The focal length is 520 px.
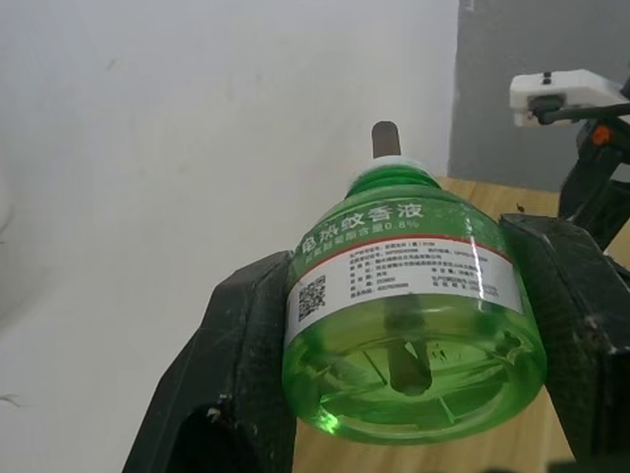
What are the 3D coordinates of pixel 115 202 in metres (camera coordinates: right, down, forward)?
(-0.087, -0.015, 0.234)

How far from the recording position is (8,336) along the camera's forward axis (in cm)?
20.3

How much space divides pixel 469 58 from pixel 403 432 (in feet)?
2.316

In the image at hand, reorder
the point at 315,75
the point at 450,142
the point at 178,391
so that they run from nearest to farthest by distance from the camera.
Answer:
1. the point at 178,391
2. the point at 315,75
3. the point at 450,142

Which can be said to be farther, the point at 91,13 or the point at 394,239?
the point at 91,13

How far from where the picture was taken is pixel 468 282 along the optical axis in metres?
0.073

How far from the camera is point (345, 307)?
0.073 metres

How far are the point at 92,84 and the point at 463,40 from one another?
1.980 feet

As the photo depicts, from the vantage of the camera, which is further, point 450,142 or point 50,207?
point 450,142

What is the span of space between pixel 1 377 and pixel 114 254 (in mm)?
63

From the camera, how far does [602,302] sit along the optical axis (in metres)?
0.063

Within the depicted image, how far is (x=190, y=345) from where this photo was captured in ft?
0.242

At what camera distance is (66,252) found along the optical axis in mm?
217

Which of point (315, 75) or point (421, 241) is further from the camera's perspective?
point (315, 75)

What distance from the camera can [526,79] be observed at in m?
0.296

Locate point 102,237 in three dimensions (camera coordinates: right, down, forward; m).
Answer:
(-0.091, 0.001, 0.232)

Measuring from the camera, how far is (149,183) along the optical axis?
24.9 centimetres

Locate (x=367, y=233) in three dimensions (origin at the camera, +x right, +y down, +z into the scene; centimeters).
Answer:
(0.8, 0.0, 8.0)

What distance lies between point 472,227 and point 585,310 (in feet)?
0.076

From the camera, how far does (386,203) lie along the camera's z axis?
3.28 inches

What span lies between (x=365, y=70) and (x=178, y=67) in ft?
0.746

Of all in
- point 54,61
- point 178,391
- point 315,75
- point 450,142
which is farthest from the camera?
point 450,142

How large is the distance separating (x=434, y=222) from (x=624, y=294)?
0.093 ft
